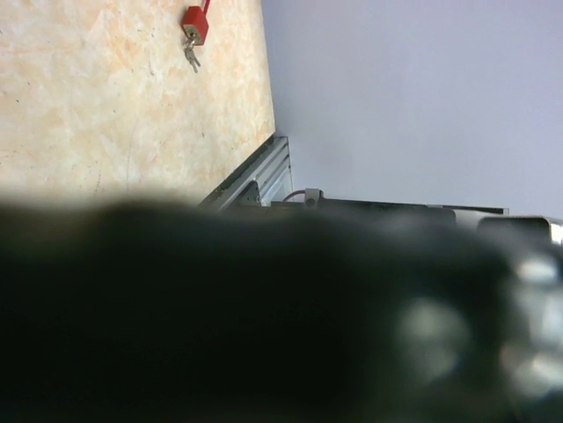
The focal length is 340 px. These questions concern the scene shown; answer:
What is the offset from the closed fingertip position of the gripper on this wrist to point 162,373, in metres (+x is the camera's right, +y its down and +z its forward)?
(-0.012, -0.005, -0.119)

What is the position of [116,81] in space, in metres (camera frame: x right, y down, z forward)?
(-0.164, -0.126, 0.329)

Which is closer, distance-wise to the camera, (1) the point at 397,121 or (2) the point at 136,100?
(2) the point at 136,100

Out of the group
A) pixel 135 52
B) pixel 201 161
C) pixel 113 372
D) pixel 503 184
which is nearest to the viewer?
pixel 113 372

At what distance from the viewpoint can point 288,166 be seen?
0.829m

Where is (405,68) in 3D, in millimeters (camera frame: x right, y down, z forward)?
(225, -272, 646)

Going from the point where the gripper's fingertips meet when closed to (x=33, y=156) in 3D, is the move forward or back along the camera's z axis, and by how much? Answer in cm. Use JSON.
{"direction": "forward", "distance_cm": 11.0}

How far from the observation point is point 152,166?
38.7 cm

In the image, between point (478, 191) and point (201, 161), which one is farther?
point (478, 191)

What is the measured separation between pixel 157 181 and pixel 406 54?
51.4cm

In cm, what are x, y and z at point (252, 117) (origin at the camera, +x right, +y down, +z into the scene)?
(-6.3, -17.4, 63.3)

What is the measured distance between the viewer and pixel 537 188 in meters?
0.676

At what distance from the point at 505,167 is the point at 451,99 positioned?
177mm

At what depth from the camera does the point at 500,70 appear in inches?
23.55

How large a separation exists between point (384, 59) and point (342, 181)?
270 mm

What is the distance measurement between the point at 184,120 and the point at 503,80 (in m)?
0.555

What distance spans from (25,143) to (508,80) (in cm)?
70.6

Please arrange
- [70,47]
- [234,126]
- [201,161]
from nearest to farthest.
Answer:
1. [70,47]
2. [201,161]
3. [234,126]

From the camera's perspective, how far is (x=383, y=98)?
2.243ft

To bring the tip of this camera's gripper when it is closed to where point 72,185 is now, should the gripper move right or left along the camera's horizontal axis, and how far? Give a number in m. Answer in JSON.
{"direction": "left", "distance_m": 0.184}

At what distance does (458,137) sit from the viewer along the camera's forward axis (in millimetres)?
672

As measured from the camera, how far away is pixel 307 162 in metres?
0.802

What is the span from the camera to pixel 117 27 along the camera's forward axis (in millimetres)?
324

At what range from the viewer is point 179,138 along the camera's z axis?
0.430m

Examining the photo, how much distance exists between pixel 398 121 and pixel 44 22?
23.67 inches

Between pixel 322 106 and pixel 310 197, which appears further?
pixel 322 106

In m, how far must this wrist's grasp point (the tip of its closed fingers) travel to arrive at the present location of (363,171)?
0.653
